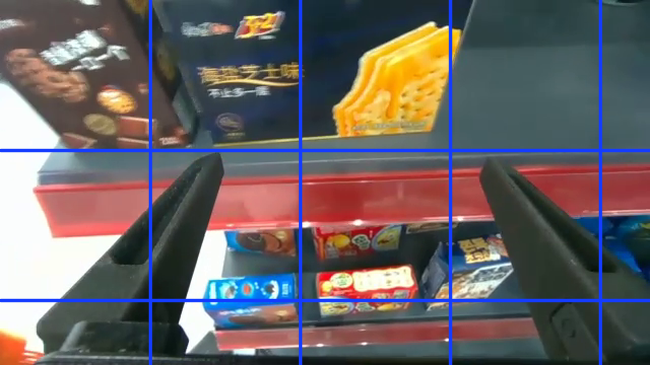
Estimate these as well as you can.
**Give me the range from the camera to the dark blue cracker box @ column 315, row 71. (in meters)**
0.174 meters

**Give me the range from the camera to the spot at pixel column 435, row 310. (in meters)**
0.523 meters

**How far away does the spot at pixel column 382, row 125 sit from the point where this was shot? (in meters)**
0.210 meters

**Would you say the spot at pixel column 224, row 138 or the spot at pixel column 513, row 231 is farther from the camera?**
The spot at pixel column 224, row 138

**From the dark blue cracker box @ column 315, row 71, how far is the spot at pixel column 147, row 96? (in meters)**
0.094 meters

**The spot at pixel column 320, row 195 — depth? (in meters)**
0.208 meters

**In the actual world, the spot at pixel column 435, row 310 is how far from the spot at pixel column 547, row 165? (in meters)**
0.376 meters

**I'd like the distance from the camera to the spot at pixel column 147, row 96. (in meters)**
0.184 meters

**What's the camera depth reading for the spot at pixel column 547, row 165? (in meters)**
0.210 meters

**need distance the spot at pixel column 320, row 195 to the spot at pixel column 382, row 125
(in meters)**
0.058 meters

